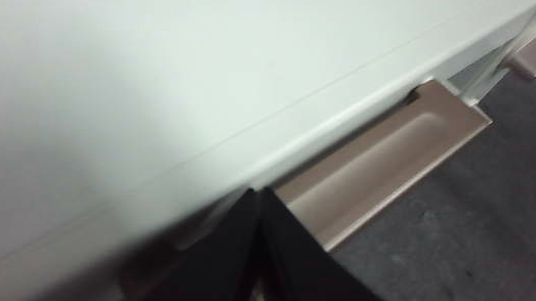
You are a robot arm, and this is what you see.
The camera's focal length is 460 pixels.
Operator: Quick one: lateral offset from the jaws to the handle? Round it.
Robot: Right by 4 cm
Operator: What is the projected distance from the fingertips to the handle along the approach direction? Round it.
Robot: Roughly 3 cm
